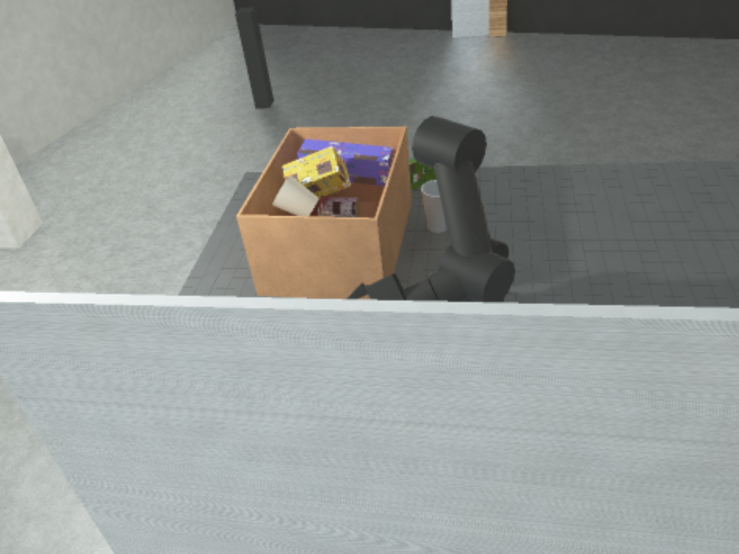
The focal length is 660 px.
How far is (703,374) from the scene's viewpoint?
30.15 inches

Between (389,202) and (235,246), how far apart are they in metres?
0.461

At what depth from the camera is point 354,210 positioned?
1661mm

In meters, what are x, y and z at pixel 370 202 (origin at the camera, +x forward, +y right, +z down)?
(1.751, 0.000, -0.200)

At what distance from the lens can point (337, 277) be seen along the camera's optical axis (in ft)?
4.648

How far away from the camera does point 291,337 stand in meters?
0.823

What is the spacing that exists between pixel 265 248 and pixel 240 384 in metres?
0.548

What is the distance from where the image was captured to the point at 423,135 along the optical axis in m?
1.080

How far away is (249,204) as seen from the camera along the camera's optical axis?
1.414m

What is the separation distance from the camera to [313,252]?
1.384 meters

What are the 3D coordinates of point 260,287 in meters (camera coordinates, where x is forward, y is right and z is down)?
(1.479, -0.248, 0.022)

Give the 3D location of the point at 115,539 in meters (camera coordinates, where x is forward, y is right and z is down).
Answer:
(1.255, -0.493, 0.506)

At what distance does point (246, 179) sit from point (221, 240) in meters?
0.307

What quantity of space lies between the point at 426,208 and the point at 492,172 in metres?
0.323

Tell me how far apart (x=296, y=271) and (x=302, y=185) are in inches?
8.01

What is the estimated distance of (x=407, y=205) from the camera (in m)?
1.673

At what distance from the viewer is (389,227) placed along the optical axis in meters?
1.431
